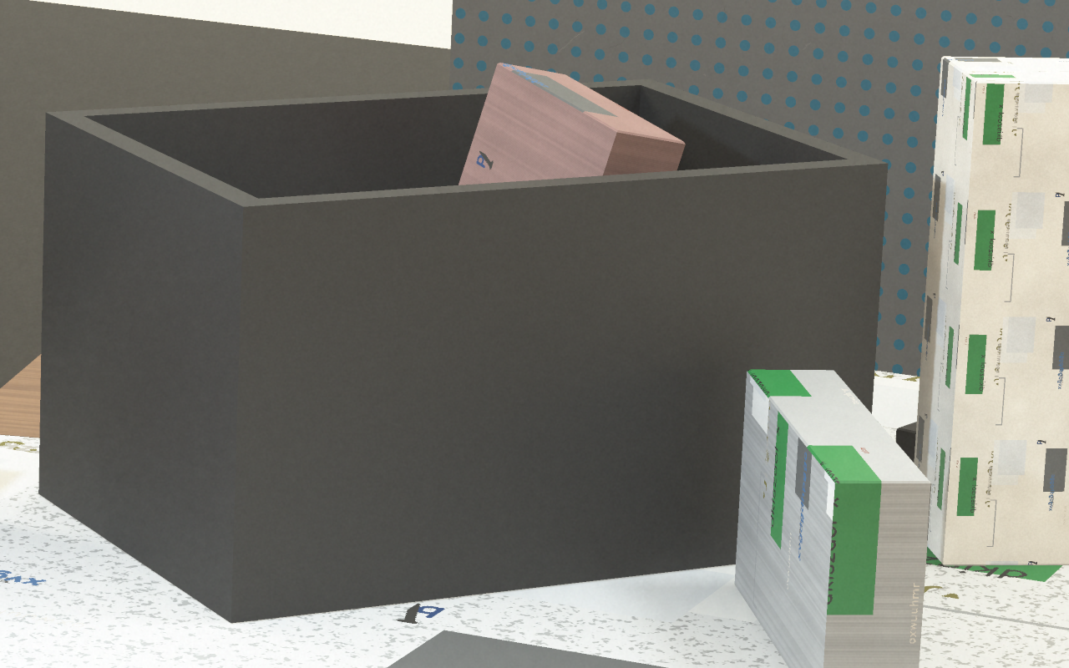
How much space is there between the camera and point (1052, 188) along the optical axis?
1844mm

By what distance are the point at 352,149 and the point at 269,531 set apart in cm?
25.2

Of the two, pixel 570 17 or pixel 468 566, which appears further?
pixel 570 17

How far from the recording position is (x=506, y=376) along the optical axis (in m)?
1.79

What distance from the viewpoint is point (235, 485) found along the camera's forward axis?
68.47 inches

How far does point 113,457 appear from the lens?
6.055 feet

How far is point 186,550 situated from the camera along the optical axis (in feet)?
5.86

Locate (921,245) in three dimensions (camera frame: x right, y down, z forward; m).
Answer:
(0.220, -0.051, 2.496)

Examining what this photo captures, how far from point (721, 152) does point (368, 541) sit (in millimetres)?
283

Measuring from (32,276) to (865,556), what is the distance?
372.0 centimetres

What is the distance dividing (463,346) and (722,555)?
16.4 cm

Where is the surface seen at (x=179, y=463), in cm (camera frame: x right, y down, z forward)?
(-14.4, 5.3, 178.5)

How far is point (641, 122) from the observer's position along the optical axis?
6.130ft

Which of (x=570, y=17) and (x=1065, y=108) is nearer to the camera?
(x=1065, y=108)

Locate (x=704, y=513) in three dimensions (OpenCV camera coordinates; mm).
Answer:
(72, 75, 1851)

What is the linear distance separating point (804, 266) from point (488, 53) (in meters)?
0.75

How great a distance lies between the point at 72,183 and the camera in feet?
6.11

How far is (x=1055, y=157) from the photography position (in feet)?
6.04

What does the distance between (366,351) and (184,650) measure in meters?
0.14

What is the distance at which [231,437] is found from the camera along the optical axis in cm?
173.9
